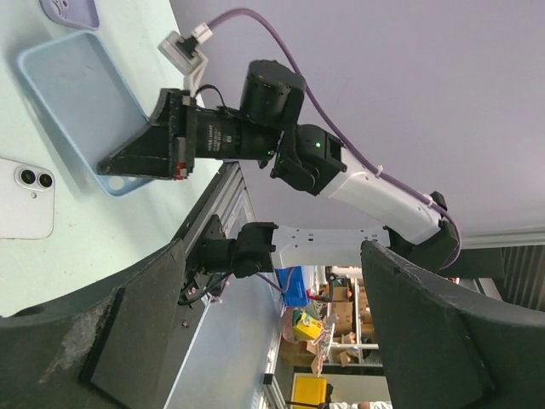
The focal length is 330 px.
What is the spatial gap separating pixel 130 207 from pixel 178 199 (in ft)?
0.415

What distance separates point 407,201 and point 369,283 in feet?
1.185

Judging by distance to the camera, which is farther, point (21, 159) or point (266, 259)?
point (266, 259)

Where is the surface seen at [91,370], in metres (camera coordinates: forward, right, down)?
(0.075, -0.042, 0.037)

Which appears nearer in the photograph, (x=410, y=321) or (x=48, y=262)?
(x=410, y=321)

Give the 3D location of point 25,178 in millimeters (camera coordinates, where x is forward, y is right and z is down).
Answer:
(313, -238, -27)

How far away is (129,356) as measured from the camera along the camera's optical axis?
0.093m

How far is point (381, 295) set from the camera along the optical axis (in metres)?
0.119

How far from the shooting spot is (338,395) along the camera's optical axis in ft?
12.772

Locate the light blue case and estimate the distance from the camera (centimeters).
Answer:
(75, 101), 35.9 centimeters

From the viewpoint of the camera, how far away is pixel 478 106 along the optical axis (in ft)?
2.296

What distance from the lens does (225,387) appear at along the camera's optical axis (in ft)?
2.188

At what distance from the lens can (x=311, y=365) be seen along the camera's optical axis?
3.645 m

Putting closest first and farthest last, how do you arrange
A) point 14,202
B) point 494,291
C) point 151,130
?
1. point 14,202
2. point 151,130
3. point 494,291

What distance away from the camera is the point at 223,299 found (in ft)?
2.304

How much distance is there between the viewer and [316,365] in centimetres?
358.0

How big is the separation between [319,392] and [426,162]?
353.3cm

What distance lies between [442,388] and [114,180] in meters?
0.405
